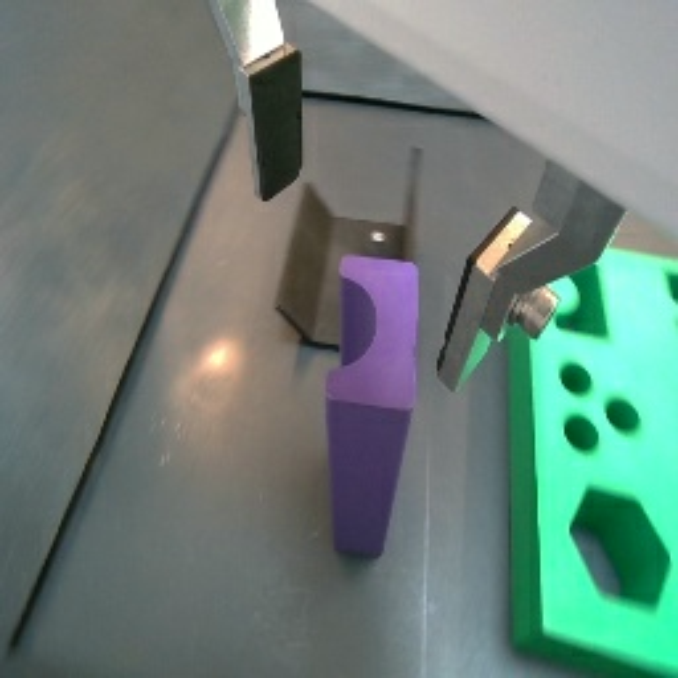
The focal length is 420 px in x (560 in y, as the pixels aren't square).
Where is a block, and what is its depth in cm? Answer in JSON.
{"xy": [372, 393], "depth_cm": 16.2}
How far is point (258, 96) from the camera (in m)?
0.141
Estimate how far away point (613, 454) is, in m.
0.254
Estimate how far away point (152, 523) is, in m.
0.290
